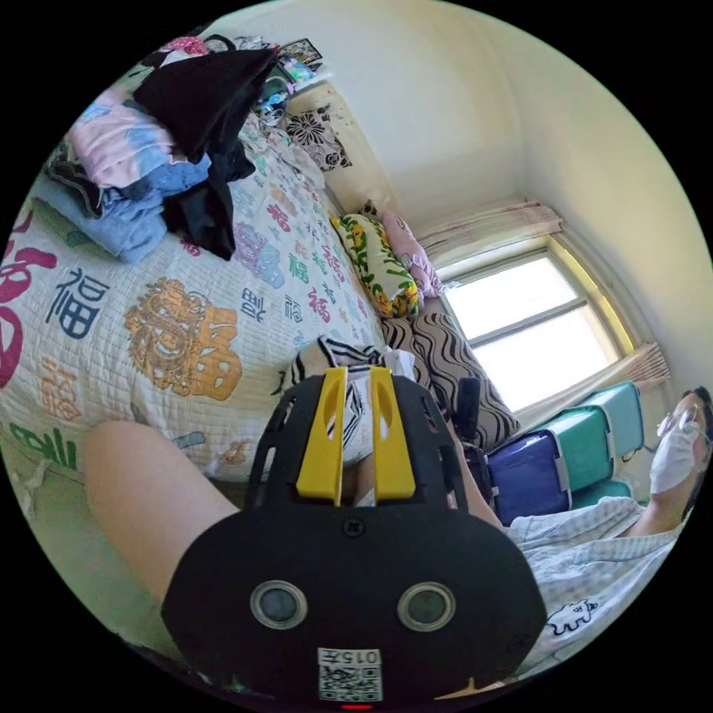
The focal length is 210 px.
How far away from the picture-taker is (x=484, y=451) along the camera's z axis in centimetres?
107.0

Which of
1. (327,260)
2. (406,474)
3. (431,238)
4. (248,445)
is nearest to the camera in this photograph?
(406,474)

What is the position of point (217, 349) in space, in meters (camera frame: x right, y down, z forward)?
(-0.235, -0.025, 0.297)

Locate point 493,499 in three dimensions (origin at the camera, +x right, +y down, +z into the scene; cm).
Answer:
(61.0, 61.5, 70.9)

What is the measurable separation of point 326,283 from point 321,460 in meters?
0.85

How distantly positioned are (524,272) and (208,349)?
2827mm

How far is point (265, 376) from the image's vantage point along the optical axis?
14.97 inches

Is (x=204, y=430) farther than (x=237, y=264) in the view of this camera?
No

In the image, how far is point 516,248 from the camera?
174.6 cm

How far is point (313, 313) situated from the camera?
638mm

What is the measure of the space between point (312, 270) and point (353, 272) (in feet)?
2.39

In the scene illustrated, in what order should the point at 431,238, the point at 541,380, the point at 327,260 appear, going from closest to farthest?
the point at 327,260, the point at 541,380, the point at 431,238

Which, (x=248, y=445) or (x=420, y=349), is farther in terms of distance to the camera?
(x=420, y=349)

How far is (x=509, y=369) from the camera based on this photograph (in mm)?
1590

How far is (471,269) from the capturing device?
2.00 meters

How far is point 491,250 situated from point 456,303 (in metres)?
0.74

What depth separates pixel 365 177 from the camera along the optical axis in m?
1.65

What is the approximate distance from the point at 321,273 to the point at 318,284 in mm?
92

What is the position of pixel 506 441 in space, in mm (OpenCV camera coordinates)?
(915, 478, 1048)

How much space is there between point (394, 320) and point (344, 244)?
71.3cm

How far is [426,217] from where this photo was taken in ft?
7.11

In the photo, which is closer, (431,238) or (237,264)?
(237,264)

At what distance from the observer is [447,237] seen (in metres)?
1.96
